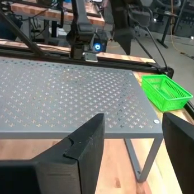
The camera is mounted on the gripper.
(1) Lateral offset, tool tip to the grey slab at (48, 93)? Roughly is fine.
Solution: 13 cm left
